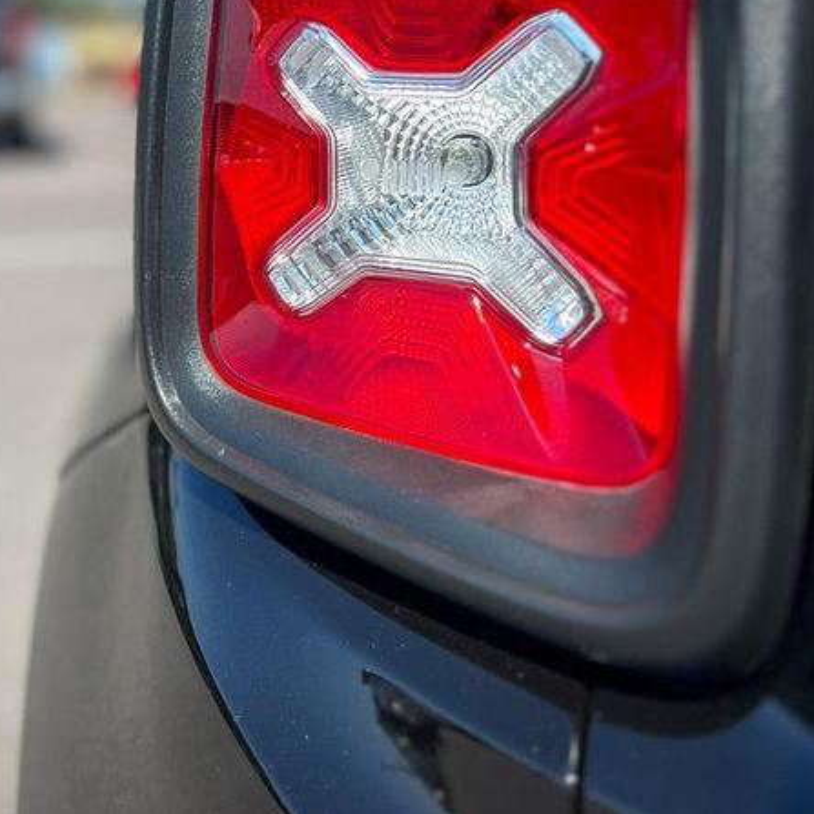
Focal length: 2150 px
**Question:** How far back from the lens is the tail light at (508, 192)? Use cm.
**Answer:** 69.4 cm

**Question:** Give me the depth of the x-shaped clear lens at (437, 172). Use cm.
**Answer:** 71.2 cm

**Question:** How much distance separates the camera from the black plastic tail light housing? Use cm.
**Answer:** 61.4 cm

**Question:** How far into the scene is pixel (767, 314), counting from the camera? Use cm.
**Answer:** 60.8 cm

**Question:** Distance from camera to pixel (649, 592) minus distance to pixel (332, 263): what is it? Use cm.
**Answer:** -11.6 cm

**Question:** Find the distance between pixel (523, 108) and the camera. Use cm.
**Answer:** 68.8 cm

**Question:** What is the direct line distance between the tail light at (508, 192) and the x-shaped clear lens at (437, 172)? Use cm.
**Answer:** 2.8 cm

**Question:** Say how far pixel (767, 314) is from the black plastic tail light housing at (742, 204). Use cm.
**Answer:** 3.2 cm

